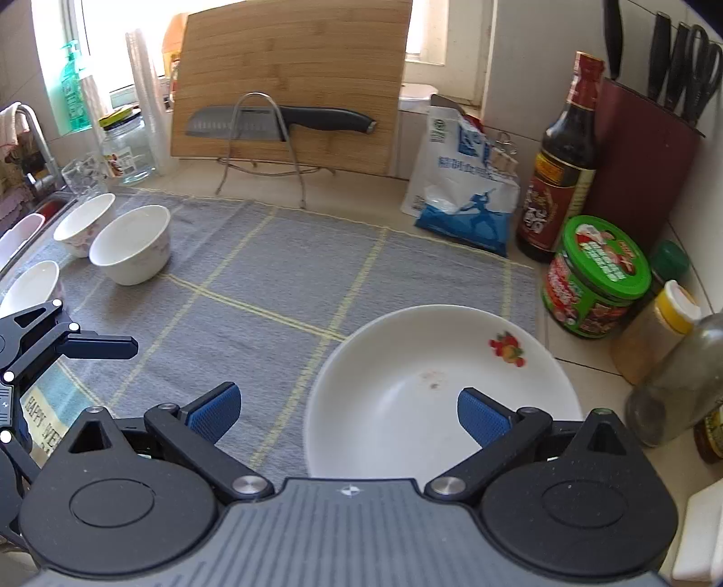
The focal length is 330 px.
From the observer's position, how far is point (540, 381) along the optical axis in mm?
219

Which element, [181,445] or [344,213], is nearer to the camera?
[181,445]

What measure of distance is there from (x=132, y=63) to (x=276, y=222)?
0.410 meters

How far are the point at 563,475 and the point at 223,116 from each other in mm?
505

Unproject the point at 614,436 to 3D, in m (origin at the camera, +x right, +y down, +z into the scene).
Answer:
(0.069, 0.033, 0.063)

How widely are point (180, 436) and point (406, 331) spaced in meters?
0.201

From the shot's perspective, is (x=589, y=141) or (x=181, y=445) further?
(x=589, y=141)

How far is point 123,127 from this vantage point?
0.451 metres

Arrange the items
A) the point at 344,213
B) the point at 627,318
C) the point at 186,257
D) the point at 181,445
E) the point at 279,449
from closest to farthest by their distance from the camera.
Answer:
the point at 181,445, the point at 279,449, the point at 627,318, the point at 186,257, the point at 344,213

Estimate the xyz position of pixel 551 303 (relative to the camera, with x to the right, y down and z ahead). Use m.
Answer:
(0.201, -0.005, 0.295)

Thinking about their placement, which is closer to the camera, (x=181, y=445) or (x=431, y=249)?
(x=181, y=445)

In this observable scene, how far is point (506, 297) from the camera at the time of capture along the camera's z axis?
0.314 m

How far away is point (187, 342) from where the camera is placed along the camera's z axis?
0.930ft

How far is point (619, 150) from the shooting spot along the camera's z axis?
0.771 ft

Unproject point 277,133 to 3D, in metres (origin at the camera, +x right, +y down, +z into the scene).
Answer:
(-0.091, -0.221, 0.382)

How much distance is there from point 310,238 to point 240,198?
0.147 metres

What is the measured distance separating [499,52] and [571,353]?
355 mm

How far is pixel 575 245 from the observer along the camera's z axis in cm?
25.3

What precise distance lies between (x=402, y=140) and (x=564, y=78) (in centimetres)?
24.5

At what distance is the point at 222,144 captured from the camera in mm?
418

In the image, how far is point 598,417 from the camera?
7.3 centimetres

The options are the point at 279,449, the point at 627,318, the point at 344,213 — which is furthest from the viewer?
the point at 344,213

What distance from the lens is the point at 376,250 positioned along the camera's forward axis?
36.1cm
